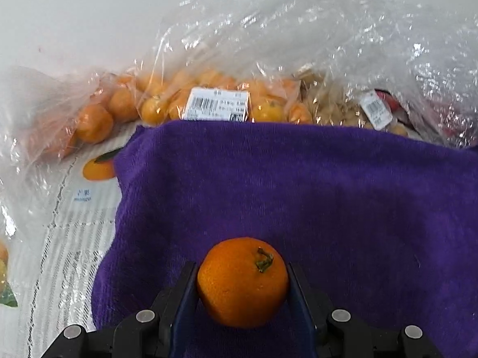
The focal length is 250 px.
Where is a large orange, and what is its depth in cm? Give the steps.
Pixel: (242, 282)
Edges: (197, 283), (288, 283)
Span in the image = 288 - 197 = 91 px
Actual span ≈ 3.8 cm
Depth = focal length × actual span / span in the image = 250 × 3.8 / 91 = 10.4 cm
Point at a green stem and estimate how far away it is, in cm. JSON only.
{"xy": [261, 264], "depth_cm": 10.1}
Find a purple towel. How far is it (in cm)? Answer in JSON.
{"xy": [401, 227], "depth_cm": 16.2}
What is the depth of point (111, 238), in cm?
15.6
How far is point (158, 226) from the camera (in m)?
0.140
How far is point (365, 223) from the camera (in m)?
0.165
